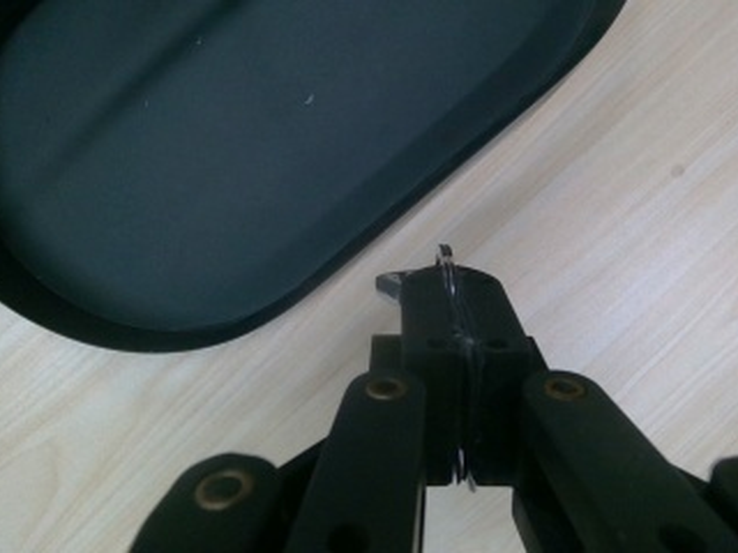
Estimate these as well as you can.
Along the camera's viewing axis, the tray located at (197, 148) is 21.1 cm out.
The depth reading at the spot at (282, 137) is 21.3 cm.
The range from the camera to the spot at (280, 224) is 21.9 cm.
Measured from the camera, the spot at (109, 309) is 21.8 cm away.
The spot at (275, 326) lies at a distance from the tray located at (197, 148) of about 8.2 cm.
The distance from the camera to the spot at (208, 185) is 21.3 cm.
